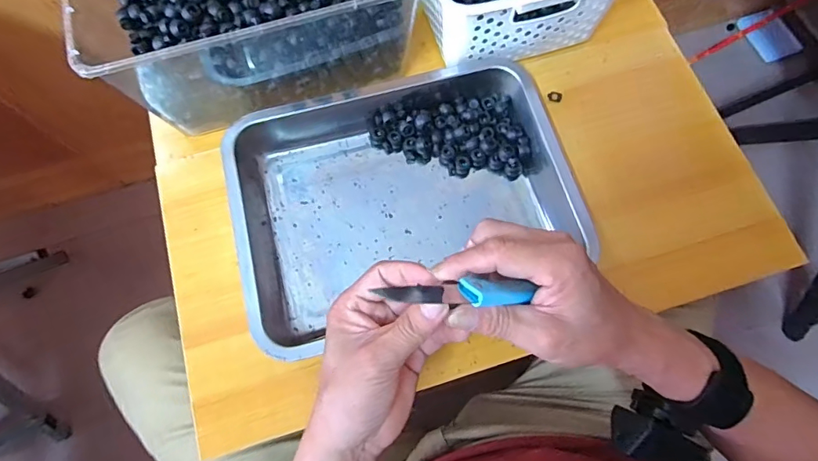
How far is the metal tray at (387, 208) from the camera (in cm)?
46.0
